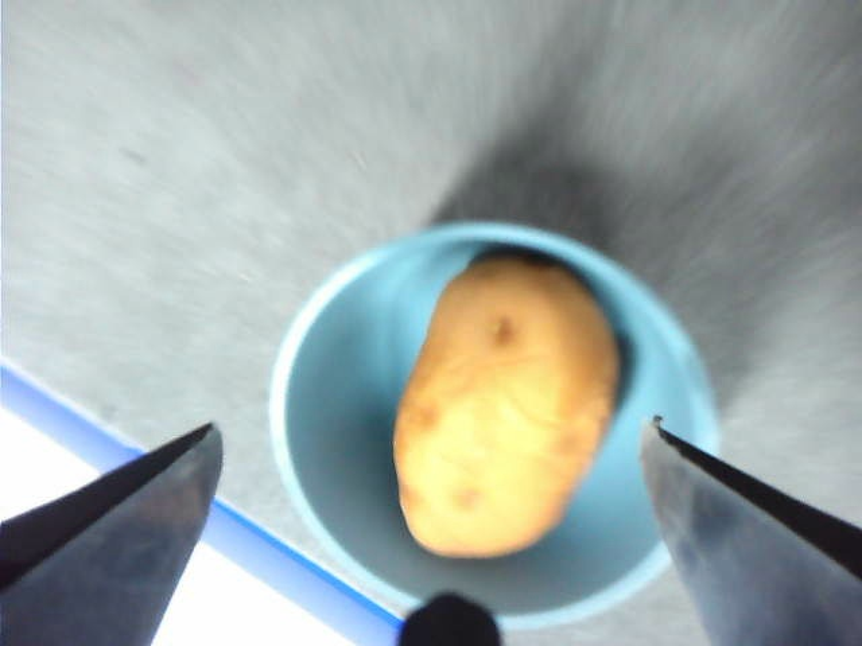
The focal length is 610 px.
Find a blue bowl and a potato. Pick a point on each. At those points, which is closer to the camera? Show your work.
Blue bowl: pixel (352, 343), depth ≈ 18.9 cm
Potato: pixel (507, 407), depth ≈ 15.9 cm
Depths: 15.9 < 18.9
Closer to the camera: potato
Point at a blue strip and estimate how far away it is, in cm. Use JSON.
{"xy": [247, 544], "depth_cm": 27.2}
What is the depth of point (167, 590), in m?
0.106
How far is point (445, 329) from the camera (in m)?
0.168
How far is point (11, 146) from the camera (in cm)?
22.2
